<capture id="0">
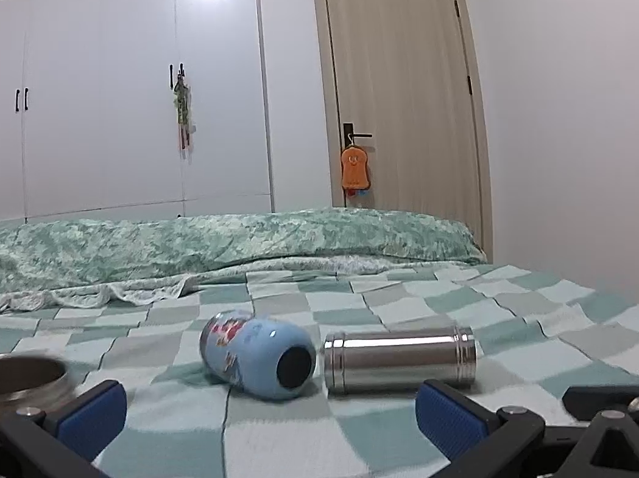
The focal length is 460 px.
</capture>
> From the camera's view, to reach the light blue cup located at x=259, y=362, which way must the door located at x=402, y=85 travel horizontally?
Left
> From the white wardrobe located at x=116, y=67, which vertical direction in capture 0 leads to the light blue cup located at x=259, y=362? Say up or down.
Down
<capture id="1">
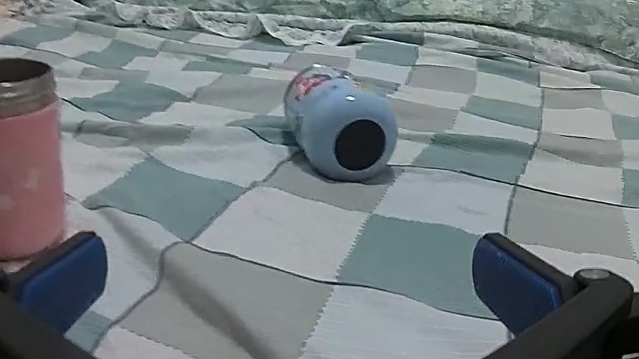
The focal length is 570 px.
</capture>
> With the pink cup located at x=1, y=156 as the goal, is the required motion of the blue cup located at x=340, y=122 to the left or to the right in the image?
Left
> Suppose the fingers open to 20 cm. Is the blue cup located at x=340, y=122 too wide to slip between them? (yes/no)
No
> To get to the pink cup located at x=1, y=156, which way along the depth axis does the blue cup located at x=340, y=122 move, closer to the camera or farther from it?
Closer
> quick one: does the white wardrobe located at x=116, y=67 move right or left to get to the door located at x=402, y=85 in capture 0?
Right
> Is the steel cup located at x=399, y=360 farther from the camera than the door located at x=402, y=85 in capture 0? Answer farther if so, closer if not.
Closer
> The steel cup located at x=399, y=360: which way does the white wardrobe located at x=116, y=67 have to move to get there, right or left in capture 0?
Right
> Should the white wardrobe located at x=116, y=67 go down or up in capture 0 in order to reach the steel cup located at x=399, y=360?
Down
